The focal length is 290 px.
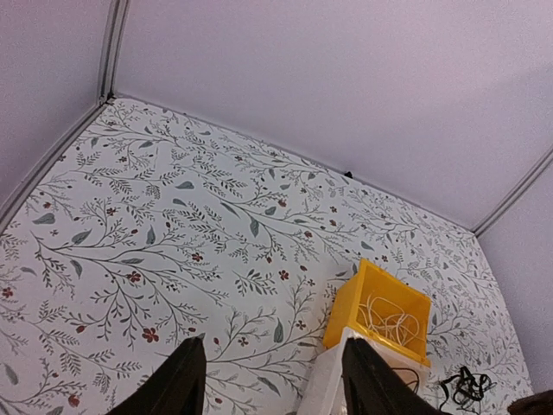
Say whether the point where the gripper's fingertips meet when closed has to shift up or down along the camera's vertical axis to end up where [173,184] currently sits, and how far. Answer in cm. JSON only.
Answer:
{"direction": "up", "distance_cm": 8.2}

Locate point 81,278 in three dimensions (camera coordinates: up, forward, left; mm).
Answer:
(-88, 288, 226)

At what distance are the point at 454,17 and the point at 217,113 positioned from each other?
0.565 meters

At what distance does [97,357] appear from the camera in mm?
240

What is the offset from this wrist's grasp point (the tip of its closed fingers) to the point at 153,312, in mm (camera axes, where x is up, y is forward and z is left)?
(-74, 211, 139)

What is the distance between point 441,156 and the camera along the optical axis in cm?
68.3

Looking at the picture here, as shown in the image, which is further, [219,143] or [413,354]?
[219,143]

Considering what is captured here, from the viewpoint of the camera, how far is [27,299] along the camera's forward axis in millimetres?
237

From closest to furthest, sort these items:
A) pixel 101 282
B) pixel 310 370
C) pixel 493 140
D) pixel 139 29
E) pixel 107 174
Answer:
pixel 101 282, pixel 310 370, pixel 107 174, pixel 139 29, pixel 493 140

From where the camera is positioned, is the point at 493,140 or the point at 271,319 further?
the point at 493,140

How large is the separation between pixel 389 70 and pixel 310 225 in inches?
14.42

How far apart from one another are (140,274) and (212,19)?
47.3 cm

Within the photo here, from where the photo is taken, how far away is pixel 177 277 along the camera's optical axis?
1.145ft

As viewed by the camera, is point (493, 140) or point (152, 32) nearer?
point (152, 32)

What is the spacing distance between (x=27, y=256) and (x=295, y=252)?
386 millimetres

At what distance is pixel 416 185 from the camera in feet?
2.466

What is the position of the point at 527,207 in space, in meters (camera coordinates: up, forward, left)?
(-0.012, 0.697, -0.808)

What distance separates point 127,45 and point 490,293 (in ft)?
3.552

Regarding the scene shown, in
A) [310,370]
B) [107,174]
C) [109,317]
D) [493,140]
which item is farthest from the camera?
[493,140]

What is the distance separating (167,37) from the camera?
0.508m

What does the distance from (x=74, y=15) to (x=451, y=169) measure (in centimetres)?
91.9

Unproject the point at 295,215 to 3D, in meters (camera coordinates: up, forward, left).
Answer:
(-0.022, 0.522, -0.039)

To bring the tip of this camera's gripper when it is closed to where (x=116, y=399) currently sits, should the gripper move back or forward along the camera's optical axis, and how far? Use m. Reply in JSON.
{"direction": "forward", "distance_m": 0.126}

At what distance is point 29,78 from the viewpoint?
0.982 ft

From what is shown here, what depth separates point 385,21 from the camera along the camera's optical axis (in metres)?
0.476

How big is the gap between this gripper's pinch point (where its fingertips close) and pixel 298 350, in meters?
0.287

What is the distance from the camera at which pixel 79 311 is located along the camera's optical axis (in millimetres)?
262
